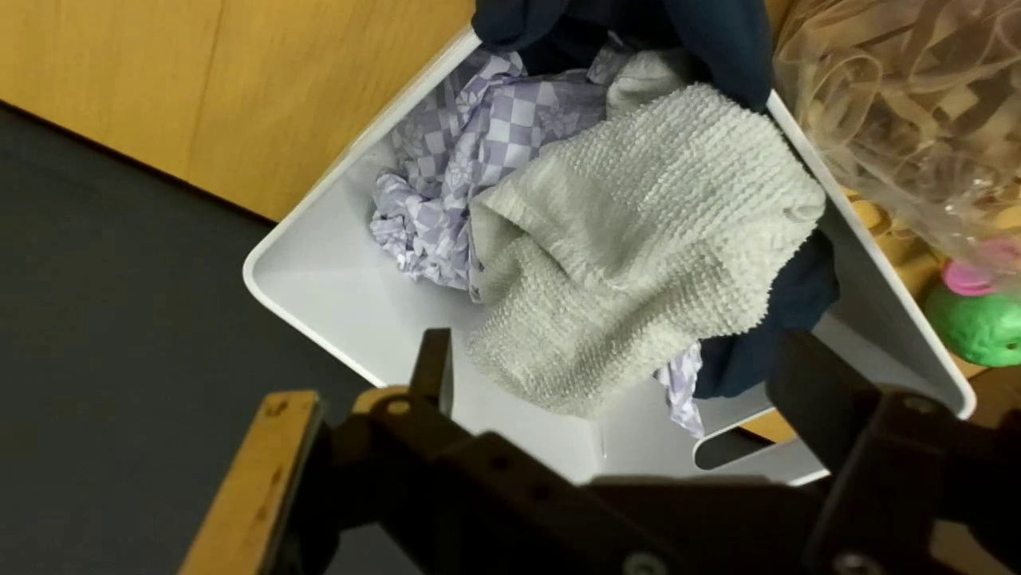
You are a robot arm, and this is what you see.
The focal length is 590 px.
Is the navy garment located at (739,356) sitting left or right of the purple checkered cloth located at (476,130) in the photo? right
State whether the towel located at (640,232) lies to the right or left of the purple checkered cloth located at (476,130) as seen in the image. right
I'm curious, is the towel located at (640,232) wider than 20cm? Nope.
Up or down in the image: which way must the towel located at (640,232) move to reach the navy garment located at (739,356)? down
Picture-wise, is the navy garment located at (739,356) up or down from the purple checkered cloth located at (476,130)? down
